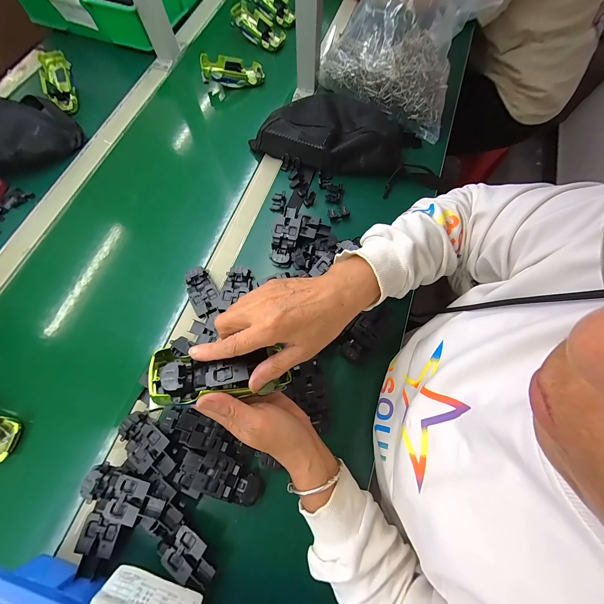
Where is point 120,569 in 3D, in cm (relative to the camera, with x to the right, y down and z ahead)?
(-20.0, 29.5, 29.0)

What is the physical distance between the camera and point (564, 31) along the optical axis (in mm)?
712

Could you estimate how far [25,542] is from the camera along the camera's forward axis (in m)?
0.327

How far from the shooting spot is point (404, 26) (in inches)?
18.57

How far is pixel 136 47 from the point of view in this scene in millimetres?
634

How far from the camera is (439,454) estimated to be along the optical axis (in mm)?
228

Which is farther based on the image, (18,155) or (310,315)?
(18,155)

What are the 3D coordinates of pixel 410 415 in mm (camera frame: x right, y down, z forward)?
(110, 115, 266)

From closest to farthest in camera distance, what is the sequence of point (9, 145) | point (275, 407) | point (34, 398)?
1. point (275, 407)
2. point (34, 398)
3. point (9, 145)

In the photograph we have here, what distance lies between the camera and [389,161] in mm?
477

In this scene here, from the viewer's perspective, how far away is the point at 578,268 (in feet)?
0.631

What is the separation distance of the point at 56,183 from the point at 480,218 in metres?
0.720

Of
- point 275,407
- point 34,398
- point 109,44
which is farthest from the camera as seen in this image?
point 109,44

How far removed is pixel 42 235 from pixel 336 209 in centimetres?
51.9

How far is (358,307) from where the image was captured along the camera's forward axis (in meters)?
0.253

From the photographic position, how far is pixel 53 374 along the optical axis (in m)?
0.409

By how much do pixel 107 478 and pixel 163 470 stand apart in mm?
64

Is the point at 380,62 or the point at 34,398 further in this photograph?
the point at 380,62

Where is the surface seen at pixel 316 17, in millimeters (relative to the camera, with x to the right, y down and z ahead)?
(25, -502, 464)

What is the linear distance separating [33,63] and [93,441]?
79.4 centimetres

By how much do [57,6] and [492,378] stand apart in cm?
110.4

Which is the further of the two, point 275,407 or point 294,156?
point 294,156

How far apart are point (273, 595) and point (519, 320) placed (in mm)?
406
